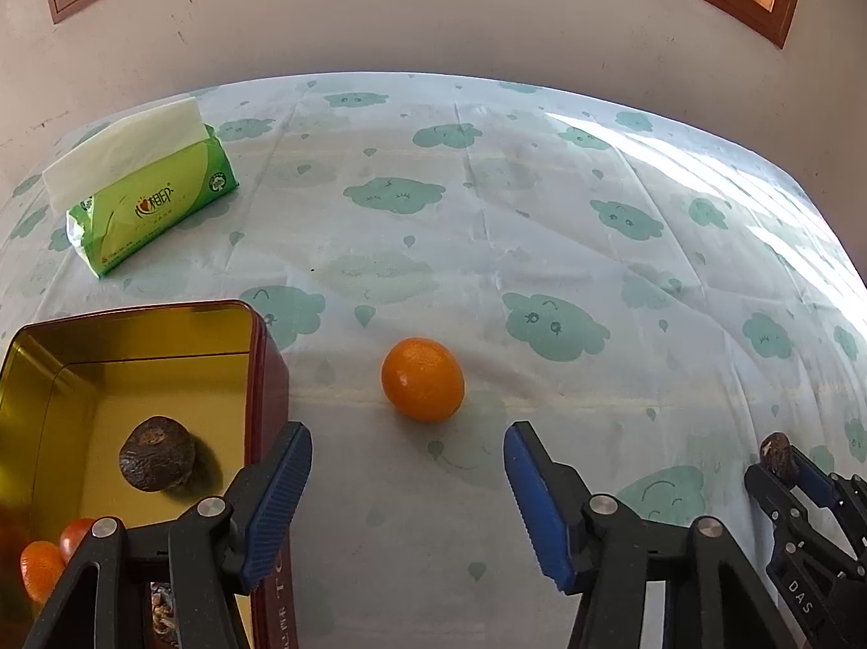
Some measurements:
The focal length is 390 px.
**Relative to the photo, should the dark brown fruit at <157, 455> be pushed down or up so it arrives at the green tissue pack at <148, 201>?**
up

**In the wrist camera image, does the dark brown fruit at <157, 455> need to be moved right or left to be at the orange at <423, 379>?**
right

**Is the green tissue pack at <148, 201> supposed to come closer to the camera or go farther from the camera to get to the dark brown fruit at <157, 455>?**
closer

**With the orange at <423, 379> as the reference, is the green tissue pack at <148, 201> to its left or right in the image?**
left

**In the picture, does the path from the green tissue pack at <148, 201> to the orange at <423, 379> go down or up?**
down

**Is the orange at <423, 379> over 2.5 centimeters wide?**
yes

